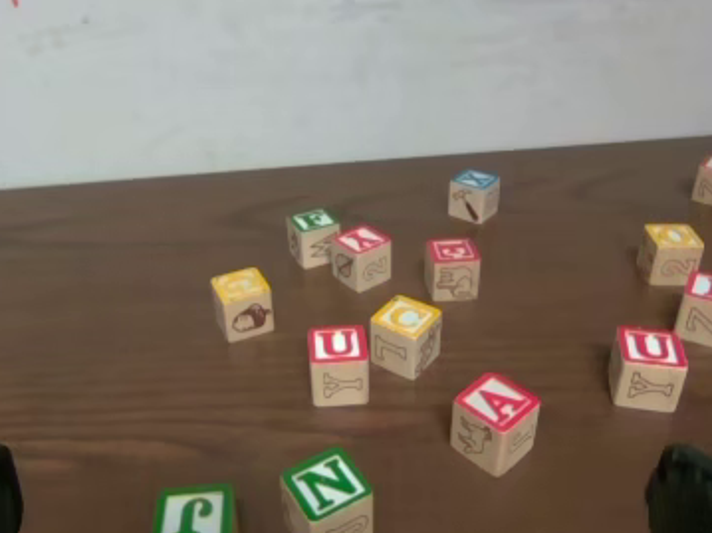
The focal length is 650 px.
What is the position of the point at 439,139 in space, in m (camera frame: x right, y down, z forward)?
(0.080, -0.123, 0.626)

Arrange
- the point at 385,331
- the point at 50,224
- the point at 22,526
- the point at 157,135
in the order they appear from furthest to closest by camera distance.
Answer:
the point at 157,135, the point at 50,224, the point at 385,331, the point at 22,526

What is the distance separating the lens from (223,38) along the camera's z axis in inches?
21.71

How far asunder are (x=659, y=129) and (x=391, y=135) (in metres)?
0.270

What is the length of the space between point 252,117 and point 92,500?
0.387 metres

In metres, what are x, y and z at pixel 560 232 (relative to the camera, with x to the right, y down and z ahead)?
(0.155, -0.026, 0.496)

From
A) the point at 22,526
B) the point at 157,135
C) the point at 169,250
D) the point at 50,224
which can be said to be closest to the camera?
the point at 22,526

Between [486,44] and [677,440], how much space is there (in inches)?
15.38

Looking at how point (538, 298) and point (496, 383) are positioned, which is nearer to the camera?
point (496, 383)

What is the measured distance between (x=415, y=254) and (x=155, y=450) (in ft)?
0.770

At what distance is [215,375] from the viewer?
1.197 ft

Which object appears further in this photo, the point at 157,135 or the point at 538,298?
the point at 157,135

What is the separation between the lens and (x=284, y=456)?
12.40 inches

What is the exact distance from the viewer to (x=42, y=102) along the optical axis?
1.834ft

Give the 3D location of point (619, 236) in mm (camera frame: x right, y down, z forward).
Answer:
(196, -22, 488)

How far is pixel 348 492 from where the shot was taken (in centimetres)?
26.1

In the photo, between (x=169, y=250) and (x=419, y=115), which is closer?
(x=169, y=250)

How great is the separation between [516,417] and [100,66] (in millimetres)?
460

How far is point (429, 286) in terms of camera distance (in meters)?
0.428

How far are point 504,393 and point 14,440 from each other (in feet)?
0.812

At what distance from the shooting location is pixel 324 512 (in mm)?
253

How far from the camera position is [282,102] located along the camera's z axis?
58.6 centimetres

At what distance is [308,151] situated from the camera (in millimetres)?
615
